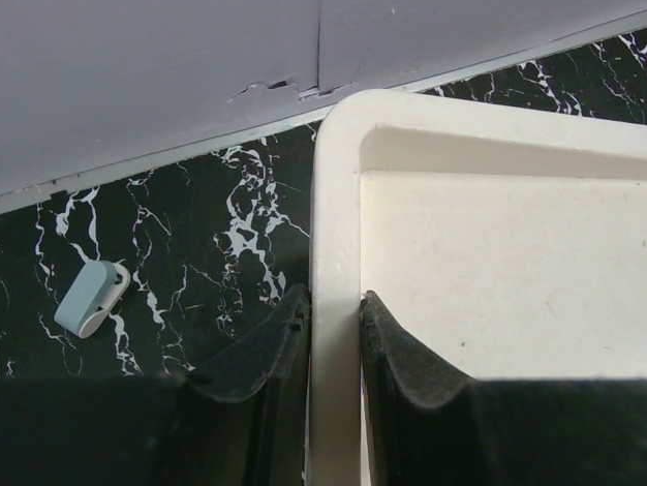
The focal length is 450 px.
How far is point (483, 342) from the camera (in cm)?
16.4
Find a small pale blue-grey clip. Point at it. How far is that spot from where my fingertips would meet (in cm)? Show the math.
Where the fingertips would meet: at (335, 295), depth ≈ 14.9 cm
Small pale blue-grey clip: at (102, 279), depth ≈ 36.1 cm
Ahead = object depth - fingertip depth = 36.1 - 14.9 = 21.2 cm
Right of the fingertips ≈ -19.2 cm
Down from the fingertips ≈ 1.3 cm
Straight-line distance = sqrt(ahead^2 + right^2 + down^2) = sqrt(21.2^2 + (-19.2)^2 + 1.3^2) = 28.6 cm
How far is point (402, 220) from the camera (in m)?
0.169
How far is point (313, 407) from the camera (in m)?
0.120
